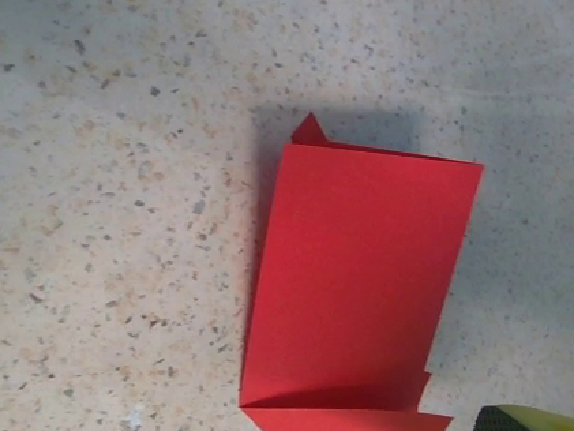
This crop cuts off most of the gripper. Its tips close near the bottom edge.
the slanted point near (353,288) from gripper fingertips:
0.117 m.
